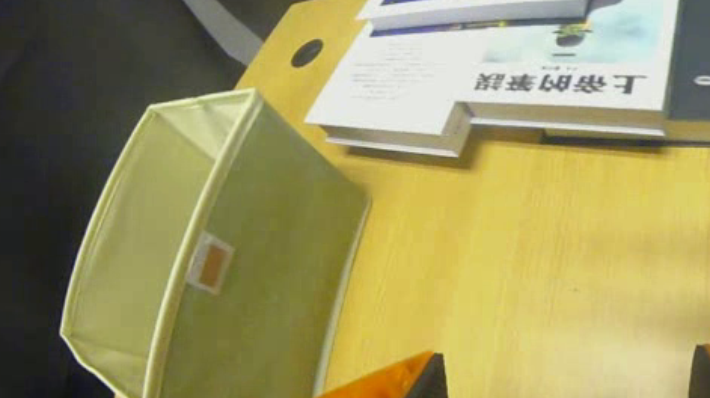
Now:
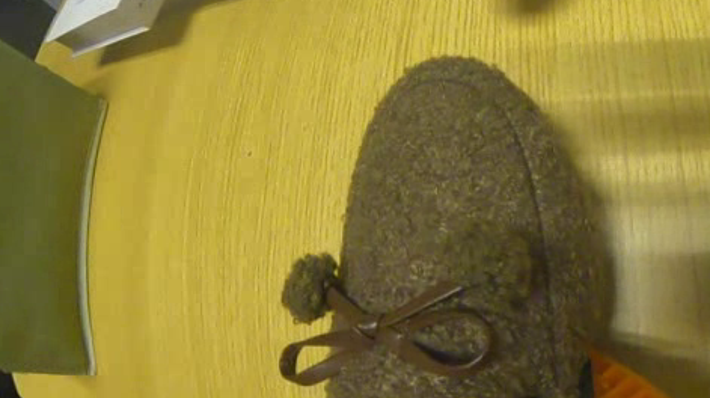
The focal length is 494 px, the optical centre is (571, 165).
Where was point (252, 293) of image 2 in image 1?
[567, 396]
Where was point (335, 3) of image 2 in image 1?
[647, 182]
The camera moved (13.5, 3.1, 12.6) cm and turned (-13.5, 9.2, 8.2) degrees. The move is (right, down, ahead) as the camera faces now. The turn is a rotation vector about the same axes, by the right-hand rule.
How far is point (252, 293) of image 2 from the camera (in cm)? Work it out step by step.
In image 1: (567, 396)
Lens distortion: too large to triangulate
Estimated depth ≈ 21.6 cm
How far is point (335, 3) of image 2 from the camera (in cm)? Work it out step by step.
In image 1: (647, 182)
Lens distortion: too large to triangulate
Estimated depth ≈ 26.0 cm
